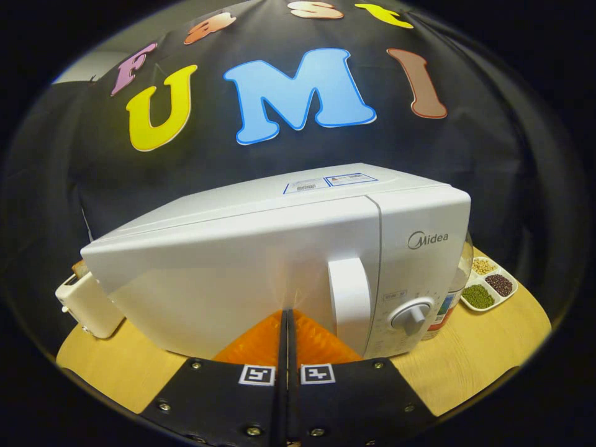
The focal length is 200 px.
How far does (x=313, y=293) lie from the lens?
127mm

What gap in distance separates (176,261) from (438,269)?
183 mm

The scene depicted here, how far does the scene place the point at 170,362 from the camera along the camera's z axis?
214 millimetres

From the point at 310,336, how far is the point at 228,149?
1.701 feet

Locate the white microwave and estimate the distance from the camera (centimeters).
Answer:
(236,261), 11.6 centimeters

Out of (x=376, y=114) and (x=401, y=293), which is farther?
(x=376, y=114)

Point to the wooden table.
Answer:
(465, 366)

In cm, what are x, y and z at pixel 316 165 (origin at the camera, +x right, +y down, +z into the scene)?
(4.5, -16.1, 47.3)

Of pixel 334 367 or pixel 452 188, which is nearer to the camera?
pixel 334 367

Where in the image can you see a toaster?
(87,305)

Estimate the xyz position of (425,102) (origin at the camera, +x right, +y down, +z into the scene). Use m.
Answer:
(0.347, -0.381, 0.368)

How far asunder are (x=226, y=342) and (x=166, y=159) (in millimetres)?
579

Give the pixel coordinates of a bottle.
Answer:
(450, 298)

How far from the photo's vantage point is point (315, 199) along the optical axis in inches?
5.26

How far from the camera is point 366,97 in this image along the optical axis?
38.7 cm

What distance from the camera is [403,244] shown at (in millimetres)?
109

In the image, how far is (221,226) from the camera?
0.11 metres

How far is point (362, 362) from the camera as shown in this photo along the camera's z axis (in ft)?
0.21

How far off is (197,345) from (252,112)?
553 millimetres

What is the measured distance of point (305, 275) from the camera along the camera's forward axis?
12.0 cm

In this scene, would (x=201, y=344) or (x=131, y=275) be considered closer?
(x=131, y=275)
